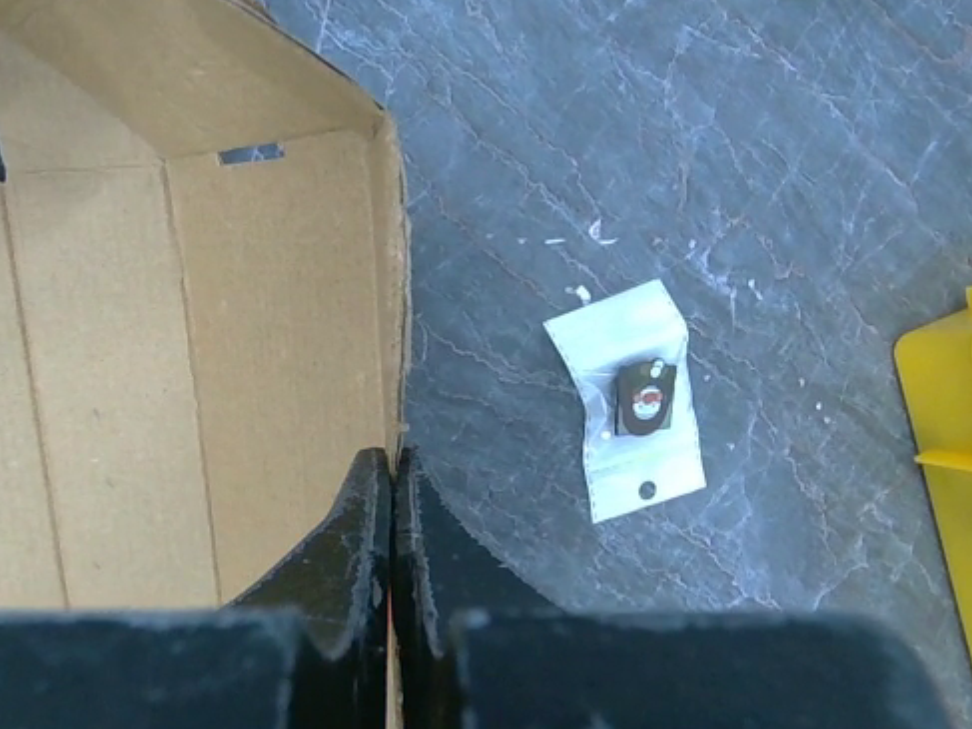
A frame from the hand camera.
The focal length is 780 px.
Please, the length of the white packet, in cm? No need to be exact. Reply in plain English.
It's about 8cm long.

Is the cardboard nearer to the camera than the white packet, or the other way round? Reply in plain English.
The cardboard is closer.

